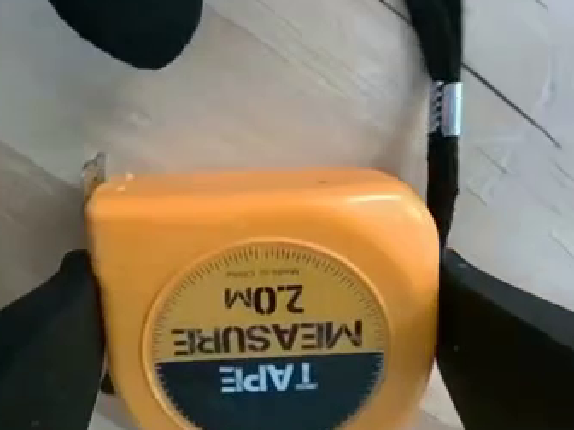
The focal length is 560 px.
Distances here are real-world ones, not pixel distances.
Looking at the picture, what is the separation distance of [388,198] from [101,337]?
0.054 metres

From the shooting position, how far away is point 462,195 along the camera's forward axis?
0.107 m

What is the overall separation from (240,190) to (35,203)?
4.2 cm

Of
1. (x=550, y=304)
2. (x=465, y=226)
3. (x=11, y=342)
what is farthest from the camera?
(x=465, y=226)

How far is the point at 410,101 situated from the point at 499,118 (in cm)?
1.6

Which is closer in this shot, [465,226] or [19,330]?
[19,330]

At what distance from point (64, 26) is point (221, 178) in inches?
1.50

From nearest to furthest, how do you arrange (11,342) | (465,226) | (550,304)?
1. (11,342)
2. (550,304)
3. (465,226)

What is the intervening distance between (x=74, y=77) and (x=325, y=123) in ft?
0.150

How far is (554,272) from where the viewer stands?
11.3 centimetres

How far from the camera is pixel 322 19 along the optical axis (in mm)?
94

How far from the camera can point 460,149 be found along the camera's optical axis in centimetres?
10.4

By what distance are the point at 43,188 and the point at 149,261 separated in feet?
0.096

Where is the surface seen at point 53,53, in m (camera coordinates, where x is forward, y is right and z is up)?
(0.093, -0.041, 0.029)

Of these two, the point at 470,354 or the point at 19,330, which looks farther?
the point at 470,354

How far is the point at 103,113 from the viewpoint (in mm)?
97

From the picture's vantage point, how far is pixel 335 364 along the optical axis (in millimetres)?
96

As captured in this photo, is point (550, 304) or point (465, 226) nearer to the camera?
point (550, 304)

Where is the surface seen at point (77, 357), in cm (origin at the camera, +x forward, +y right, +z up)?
(8.3, -3.2, -2.2)

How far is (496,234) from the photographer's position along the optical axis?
10.9 centimetres

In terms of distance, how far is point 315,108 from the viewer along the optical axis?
3.91 inches

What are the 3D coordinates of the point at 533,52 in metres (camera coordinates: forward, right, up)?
(0.099, 0.042, 0.028)

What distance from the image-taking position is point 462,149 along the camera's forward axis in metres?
0.103
